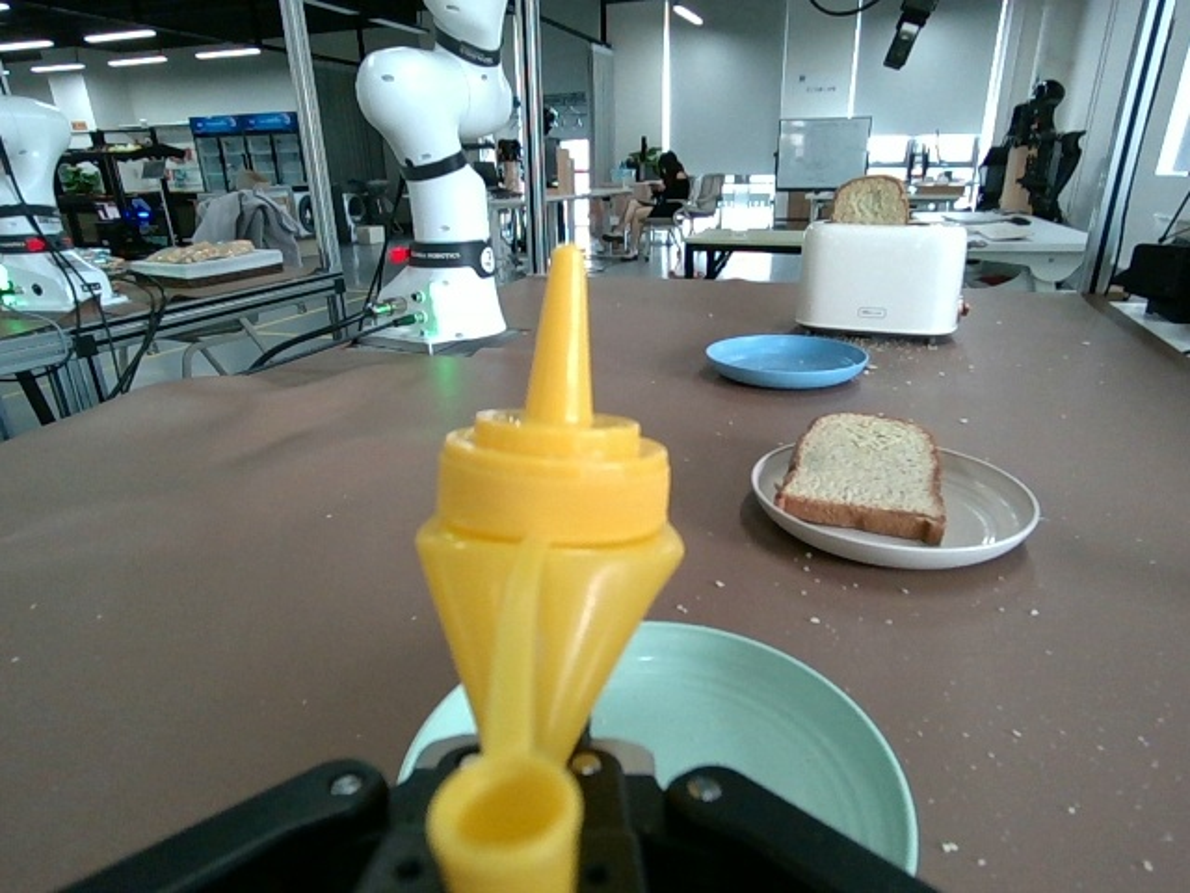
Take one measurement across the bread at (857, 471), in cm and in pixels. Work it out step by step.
Real size ≈ 10.6 cm
Opposite edges: (792, 459), (939, 486)
Size in pixels = sqrt((939 - 792)^2 + (486 - 459)^2) = 149 px
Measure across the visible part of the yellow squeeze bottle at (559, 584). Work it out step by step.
Real size ≈ 4.0 cm
Opposite edges: (417, 538), (646, 612)
Size in pixels = sqrt((646 - 417)^2 + (612 - 538)^2) = 241 px
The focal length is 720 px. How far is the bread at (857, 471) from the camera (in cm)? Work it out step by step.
Depth = focal length * real size / size in pixels = 720 * 10.6 / 149 = 51.2 cm
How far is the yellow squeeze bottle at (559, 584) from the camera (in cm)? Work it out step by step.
Depth = focal length * real size / size in pixels = 720 * 4.0 / 241 = 12.0 cm
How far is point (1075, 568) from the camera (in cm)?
46.7
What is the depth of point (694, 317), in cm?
125.6
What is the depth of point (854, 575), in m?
0.465
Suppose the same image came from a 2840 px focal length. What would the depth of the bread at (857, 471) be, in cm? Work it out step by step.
Depth = focal length * real size / size in pixels = 2840 * 10.6 / 149 = 202.0 cm
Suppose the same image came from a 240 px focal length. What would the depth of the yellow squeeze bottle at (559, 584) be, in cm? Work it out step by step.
Depth = focal length * real size / size in pixels = 240 * 4.0 / 241 = 4.0 cm
